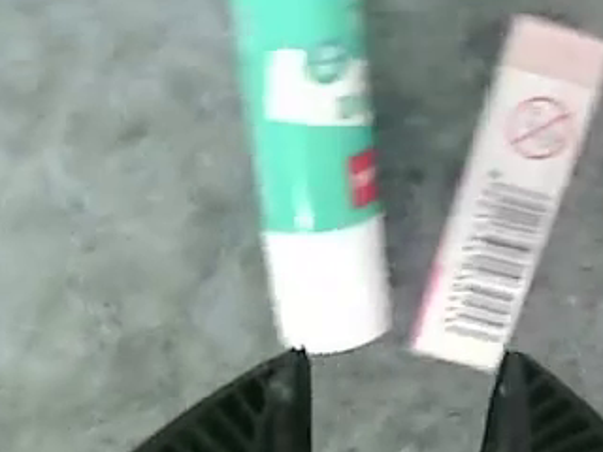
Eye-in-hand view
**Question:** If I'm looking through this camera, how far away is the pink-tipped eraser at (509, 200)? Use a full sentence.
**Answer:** Measured from the camera, the pink-tipped eraser at (509, 200) is 14.7 cm away.

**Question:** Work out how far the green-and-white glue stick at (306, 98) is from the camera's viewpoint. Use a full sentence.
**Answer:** In this image, the depth of the green-and-white glue stick at (306, 98) is roughly 13.5 cm.

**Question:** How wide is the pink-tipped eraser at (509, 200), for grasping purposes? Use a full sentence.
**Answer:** To fit around the pink-tipped eraser at (509, 200), the fingers should spread 1.7 cm.

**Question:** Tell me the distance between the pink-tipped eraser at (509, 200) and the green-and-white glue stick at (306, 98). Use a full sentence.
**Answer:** The real-world distance between the pink-tipped eraser at (509, 200) and the green-and-white glue stick at (306, 98) is approximately 3.9 cm.

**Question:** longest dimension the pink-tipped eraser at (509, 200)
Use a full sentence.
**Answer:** In real life, the pink-tipped eraser at (509, 200) is about 6.1 cm long.

